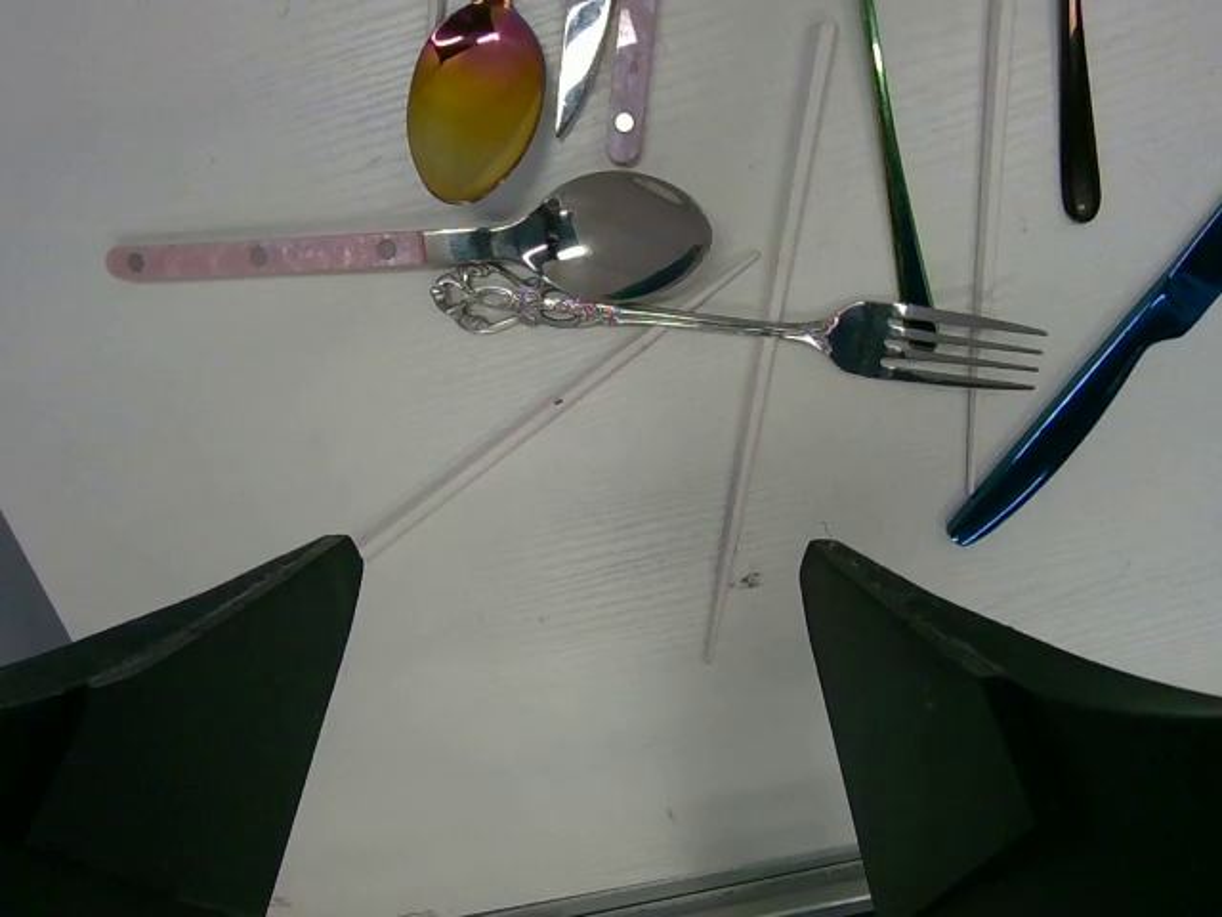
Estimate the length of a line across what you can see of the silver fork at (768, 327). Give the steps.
Actual size: about 19.6 cm
Edge pixels: (432, 290), (980, 351)
Size in pixels = sqrt((980 - 432)^2 + (351 - 290)^2) = 551 px
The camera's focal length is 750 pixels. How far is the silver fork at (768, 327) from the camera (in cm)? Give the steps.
Depth = focal length * actual size / size in pixels = 750 * 19.6 / 551 = 26.7 cm
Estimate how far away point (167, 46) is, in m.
0.247
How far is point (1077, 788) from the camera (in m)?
0.064
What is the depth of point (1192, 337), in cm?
25.7
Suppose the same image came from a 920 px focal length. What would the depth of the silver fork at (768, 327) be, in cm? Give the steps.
Depth = focal length * actual size / size in pixels = 920 * 19.6 / 551 = 32.7 cm
